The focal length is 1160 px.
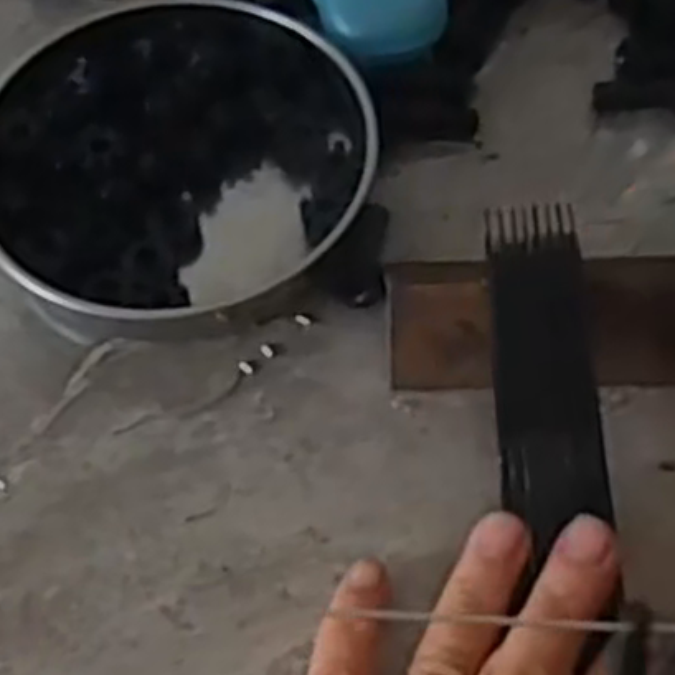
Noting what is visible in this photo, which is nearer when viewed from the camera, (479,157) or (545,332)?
(545,332)

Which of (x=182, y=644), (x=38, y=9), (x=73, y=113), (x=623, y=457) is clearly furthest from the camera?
(x=38, y=9)

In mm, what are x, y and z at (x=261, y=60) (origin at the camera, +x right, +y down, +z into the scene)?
(-28, -102, 423)

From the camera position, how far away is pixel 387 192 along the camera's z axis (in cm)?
42.5

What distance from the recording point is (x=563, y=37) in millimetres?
463

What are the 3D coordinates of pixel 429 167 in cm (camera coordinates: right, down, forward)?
(3.4, -6.3, 42.7)

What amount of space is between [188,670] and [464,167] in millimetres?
204

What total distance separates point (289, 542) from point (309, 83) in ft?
0.558

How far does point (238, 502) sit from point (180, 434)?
0.030m

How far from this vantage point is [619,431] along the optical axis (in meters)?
0.374

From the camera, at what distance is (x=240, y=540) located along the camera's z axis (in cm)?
35.0

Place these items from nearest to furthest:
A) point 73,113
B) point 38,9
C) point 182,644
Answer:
point 182,644
point 73,113
point 38,9

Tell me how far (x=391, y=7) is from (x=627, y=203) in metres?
0.113

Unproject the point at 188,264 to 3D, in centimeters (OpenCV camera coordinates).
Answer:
(-5.3, -2.6, 41.1)

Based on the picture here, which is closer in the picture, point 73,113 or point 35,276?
point 35,276

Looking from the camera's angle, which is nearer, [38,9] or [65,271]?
[65,271]

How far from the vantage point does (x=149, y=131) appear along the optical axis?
1.336 feet

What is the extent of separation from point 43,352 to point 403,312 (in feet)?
0.399

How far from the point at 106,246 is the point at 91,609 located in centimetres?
12.3

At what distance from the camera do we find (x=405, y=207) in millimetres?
421

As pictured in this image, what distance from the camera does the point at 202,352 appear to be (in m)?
0.384

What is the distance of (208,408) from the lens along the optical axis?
373 millimetres

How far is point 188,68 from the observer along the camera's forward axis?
1.375 feet
